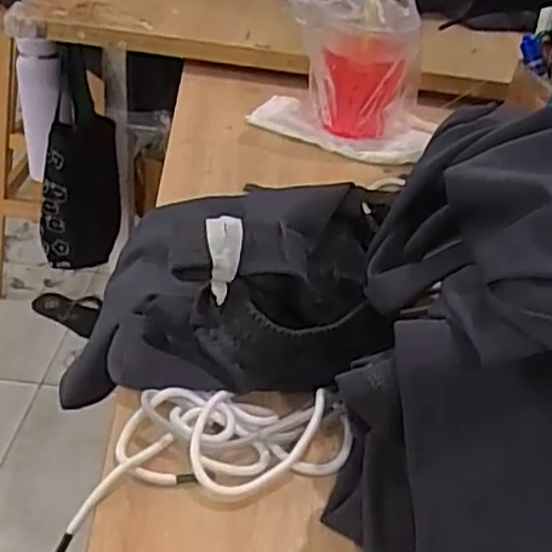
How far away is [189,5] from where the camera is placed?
1.065 m

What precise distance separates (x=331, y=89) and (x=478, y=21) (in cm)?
34.7

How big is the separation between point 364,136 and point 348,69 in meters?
0.089

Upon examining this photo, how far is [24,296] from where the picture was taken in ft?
5.940

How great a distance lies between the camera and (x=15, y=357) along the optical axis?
1.634 meters

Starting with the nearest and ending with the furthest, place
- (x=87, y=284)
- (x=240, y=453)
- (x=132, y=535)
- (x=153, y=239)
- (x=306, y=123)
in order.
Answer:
(x=132, y=535) < (x=240, y=453) < (x=153, y=239) < (x=306, y=123) < (x=87, y=284)

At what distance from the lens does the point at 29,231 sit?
1.949 meters

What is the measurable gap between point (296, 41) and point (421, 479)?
693 millimetres

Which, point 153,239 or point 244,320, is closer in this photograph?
point 244,320

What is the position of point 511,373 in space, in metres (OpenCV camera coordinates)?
(0.116, 0.048, 0.362)

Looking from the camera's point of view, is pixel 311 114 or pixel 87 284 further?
pixel 87 284

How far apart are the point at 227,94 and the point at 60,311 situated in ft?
3.046

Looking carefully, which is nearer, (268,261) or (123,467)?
(123,467)

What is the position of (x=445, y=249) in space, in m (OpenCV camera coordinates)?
(0.106, -0.017, 0.459)

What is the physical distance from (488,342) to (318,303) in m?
0.222

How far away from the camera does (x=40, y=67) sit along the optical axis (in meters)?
1.239

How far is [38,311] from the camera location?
1.746 m

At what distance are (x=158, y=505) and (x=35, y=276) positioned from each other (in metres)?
1.507

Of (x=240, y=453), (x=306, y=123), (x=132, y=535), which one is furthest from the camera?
(x=306, y=123)

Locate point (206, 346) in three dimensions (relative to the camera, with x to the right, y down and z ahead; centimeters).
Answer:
(-4.8, 4.9, 51.9)

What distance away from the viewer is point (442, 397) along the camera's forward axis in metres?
0.375

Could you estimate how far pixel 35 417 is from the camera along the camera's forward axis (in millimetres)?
1498

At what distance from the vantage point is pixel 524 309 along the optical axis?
13.18 inches
